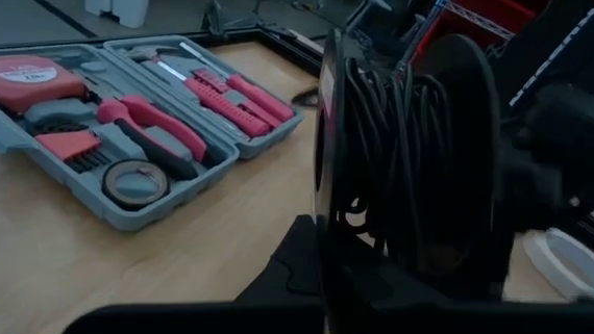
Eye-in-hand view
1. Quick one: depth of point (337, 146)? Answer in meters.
0.090
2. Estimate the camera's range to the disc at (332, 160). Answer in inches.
3.6
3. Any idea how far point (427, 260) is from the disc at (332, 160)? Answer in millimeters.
48
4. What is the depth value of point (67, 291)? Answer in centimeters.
18.4
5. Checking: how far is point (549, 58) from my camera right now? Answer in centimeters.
25.5
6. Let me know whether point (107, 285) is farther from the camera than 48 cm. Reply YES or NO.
NO
